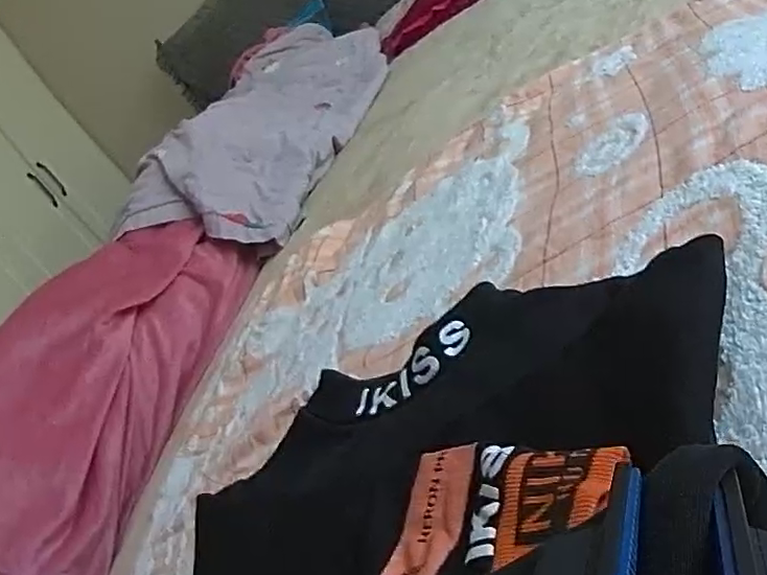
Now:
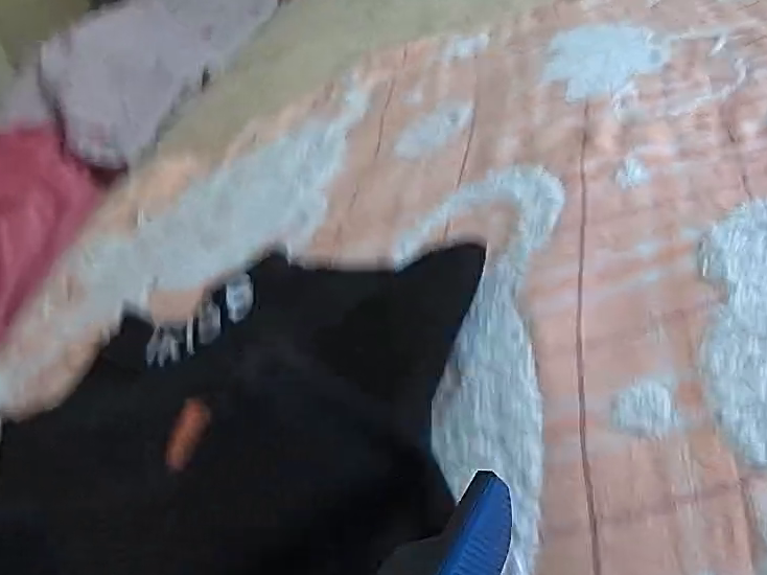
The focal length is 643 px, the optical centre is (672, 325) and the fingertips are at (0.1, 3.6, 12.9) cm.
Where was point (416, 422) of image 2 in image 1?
[697, 427]
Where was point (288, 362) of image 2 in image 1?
[529, 390]
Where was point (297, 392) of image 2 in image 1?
[549, 418]
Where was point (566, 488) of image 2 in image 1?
out of view
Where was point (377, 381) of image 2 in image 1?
[634, 395]
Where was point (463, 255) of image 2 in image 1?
[702, 250]
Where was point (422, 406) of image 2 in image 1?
[701, 410]
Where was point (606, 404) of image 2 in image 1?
out of view
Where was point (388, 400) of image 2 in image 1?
[653, 412]
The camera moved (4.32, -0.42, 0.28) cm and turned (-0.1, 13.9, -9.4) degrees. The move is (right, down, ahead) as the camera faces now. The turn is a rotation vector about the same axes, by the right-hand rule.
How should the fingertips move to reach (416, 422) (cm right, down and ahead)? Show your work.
In image 1: (697, 427)
Lens distortion: too large to triangulate
Depth ≈ 21.6 cm
Right of the camera ≈ -9.2 cm
Down from the camera ≈ 3.5 cm
From the fingertips = (right, down, depth) - fingertips = (-9.2, 3.5, 21.6) - (0.1, 3.6, 12.9) = (-9.3, -0.1, 8.7) cm
Is that point where the fingertips would close? no
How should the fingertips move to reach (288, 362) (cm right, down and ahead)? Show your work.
In image 1: (529, 390)
Lens distortion: too large to triangulate
Depth ≈ 26.0 cm
Right of the camera ≈ -17.8 cm
Down from the camera ≈ 1.7 cm
From the fingertips = (right, down, depth) - fingertips = (-17.8, 1.7, 26.0) - (0.1, 3.6, 12.9) = (-17.9, -1.9, 13.1) cm
Is that point where the fingertips would close? no
